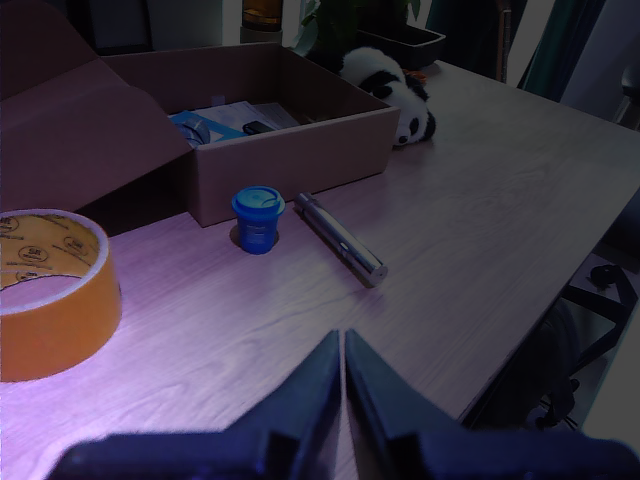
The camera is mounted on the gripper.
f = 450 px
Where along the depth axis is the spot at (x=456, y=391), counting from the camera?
Seen from the camera, the spot at (x=456, y=391) lies at a depth of 26.4cm.

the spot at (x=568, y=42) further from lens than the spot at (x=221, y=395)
Yes

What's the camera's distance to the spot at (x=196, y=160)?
The scene depth at the spot at (x=196, y=160) is 31.3cm.

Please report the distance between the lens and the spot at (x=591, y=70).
From the lens, the spot at (x=591, y=70) is about 157.1cm away.

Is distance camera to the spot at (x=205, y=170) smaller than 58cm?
Yes

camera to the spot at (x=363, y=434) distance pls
The spot at (x=363, y=434) is at a depth of 9.7cm.

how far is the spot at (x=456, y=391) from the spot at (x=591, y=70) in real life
Measured point to point, the spot at (x=591, y=70) and the spot at (x=456, y=391) are 169.8cm apart.

